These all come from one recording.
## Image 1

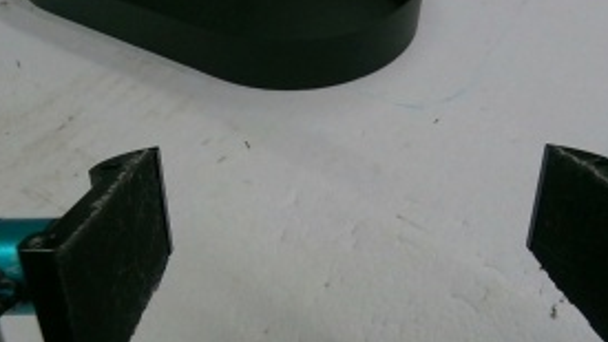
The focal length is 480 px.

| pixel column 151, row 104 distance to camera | 24.7 cm |
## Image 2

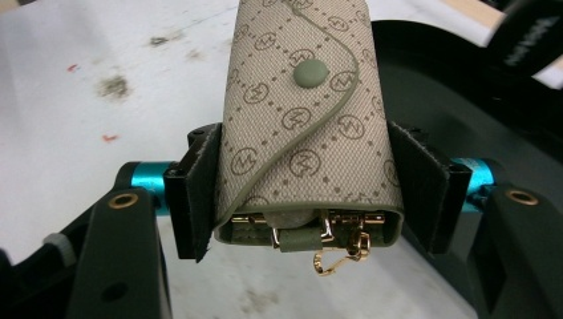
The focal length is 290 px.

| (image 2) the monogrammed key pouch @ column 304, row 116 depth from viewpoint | 9.2 cm |
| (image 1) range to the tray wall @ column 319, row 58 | 24.1 cm |
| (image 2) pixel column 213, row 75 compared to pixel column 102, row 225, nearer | Pixel column 102, row 225 |
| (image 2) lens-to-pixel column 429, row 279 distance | 16.5 cm |
